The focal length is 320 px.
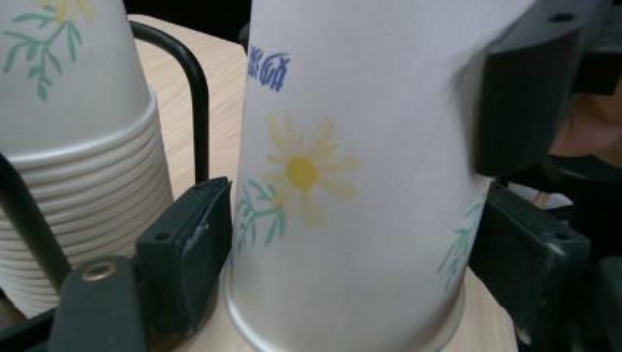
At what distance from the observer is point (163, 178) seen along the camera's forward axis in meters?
0.135

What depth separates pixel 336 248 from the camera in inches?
2.36

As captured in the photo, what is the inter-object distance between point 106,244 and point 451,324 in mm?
116

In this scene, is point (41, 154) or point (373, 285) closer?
point (373, 285)

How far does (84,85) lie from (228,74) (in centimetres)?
36.2

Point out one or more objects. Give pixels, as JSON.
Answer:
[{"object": "cup", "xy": [352, 182]}, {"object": "black wire holder", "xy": [191, 81]}]

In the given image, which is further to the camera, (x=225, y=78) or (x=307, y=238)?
(x=225, y=78)

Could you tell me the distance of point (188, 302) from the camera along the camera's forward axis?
0.068 meters

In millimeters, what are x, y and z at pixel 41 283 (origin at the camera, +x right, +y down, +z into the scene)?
(-99, 40, 117)

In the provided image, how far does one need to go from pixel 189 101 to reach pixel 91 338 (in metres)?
0.336

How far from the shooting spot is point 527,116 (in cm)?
5.1

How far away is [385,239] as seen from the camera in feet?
0.188

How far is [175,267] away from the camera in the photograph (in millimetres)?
64

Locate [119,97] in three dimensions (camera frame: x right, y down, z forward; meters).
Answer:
(-0.060, -0.025, 0.098)

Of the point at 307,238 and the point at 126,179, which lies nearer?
the point at 307,238

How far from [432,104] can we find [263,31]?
1.36 inches

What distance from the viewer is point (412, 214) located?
56mm

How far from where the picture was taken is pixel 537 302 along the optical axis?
6.5cm
